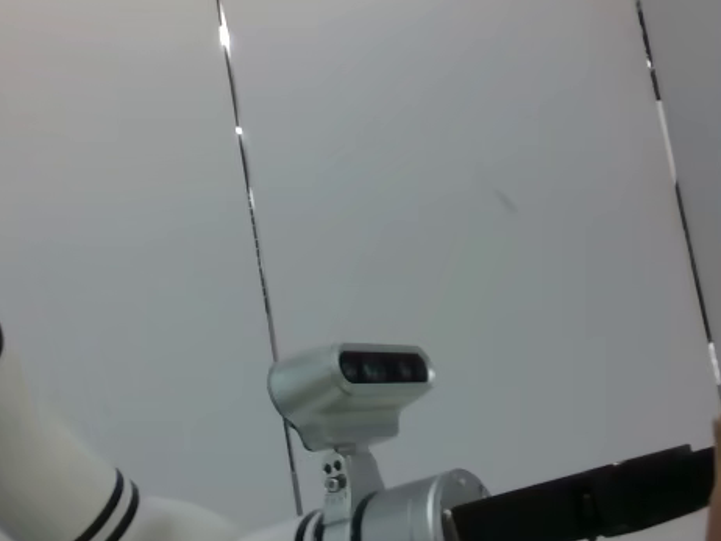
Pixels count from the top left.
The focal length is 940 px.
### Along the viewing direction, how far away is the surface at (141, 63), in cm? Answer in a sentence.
The surface at (141, 63) has a depth from the camera of 86.2 cm.

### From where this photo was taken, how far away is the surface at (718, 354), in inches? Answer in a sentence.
The surface at (718, 354) lies at roughly 35.2 in from the camera.

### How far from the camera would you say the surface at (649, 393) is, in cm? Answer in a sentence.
Measured from the camera, the surface at (649, 393) is 88.5 cm away.

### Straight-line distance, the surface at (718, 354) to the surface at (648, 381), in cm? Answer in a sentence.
As the crow flies, the surface at (718, 354) to the surface at (648, 381) is 7.1 cm.

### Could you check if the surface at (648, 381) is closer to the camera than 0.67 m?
No

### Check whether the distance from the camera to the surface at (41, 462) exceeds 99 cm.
No

